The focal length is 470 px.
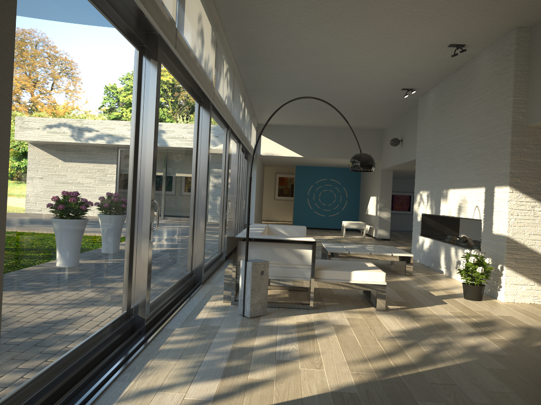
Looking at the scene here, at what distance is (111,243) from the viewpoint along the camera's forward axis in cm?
304

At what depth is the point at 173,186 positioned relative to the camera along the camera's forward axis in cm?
430

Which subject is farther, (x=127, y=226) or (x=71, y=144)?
(x=127, y=226)

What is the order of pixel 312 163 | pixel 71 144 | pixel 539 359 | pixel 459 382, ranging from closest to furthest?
pixel 71 144 < pixel 459 382 < pixel 539 359 < pixel 312 163

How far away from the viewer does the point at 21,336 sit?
203cm

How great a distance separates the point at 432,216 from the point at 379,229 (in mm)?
4523

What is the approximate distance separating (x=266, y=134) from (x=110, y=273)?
402 inches

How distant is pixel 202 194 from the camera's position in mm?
5319

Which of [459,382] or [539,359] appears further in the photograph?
[539,359]

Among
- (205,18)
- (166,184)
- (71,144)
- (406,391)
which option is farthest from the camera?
(205,18)

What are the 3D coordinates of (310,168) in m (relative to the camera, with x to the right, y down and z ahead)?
(1.41, -0.98, 16.36)

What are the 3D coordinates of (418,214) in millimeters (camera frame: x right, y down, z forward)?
(2703, 327, 8546)

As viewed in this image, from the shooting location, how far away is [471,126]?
20.7ft

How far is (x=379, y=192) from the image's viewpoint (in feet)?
42.5

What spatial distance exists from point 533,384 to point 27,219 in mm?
2898

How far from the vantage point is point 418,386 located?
8.70ft

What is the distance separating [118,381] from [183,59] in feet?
7.84

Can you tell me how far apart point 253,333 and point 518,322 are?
2.50 metres

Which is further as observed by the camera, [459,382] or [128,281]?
[128,281]

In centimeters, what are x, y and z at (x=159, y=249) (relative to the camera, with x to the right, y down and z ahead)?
(-93, 44, 390)

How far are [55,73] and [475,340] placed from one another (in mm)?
3417

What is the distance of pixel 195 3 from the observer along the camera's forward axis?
410 cm

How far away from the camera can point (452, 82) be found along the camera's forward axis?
7110mm
